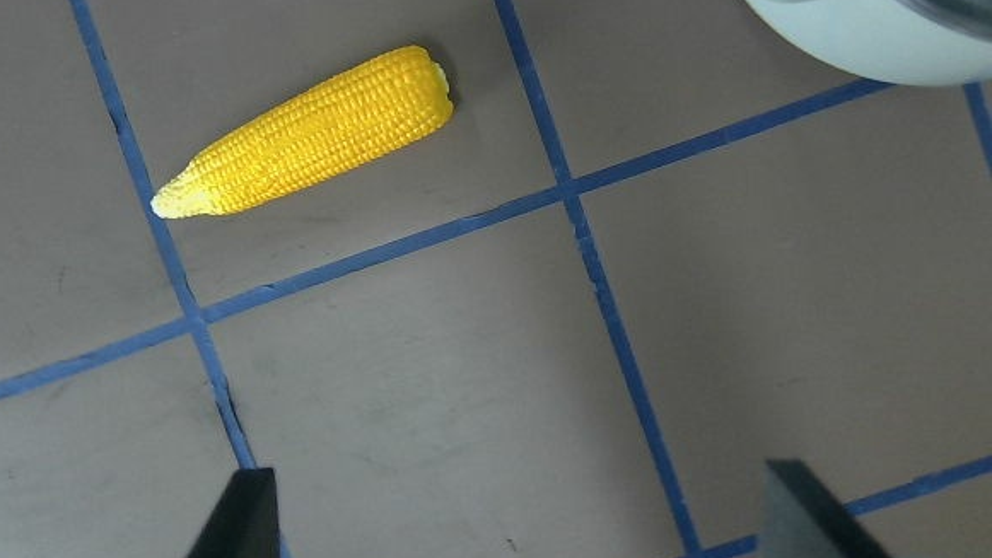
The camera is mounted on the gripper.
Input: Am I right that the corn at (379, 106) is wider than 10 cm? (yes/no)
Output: No.
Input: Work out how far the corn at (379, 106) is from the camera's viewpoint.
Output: Maybe 43 cm.
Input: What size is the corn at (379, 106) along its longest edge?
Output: That's around 18 cm.
